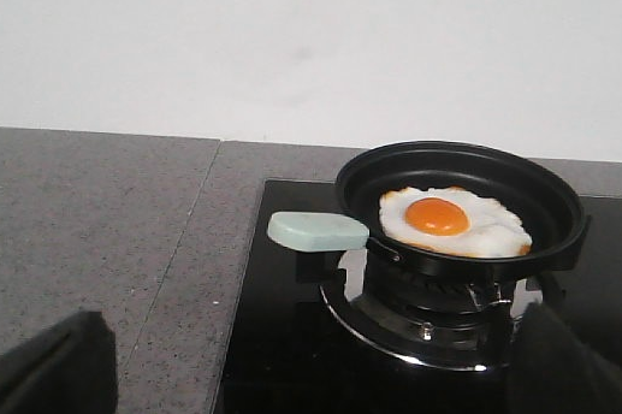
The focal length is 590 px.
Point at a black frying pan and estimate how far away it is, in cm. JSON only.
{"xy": [499, 173], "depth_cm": 46.2}
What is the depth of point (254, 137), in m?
0.68
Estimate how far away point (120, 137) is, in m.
0.67
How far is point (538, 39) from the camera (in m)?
0.61
